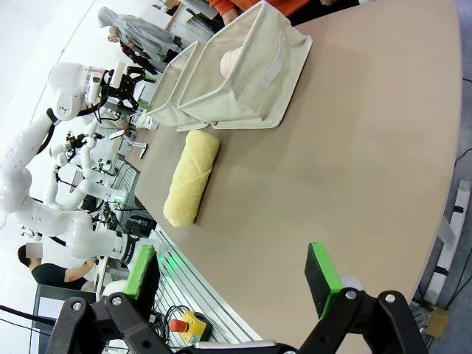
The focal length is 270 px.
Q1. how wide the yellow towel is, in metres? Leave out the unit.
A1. 0.076

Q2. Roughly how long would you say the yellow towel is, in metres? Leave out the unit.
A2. 0.221

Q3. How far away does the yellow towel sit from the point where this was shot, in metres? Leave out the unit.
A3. 0.590

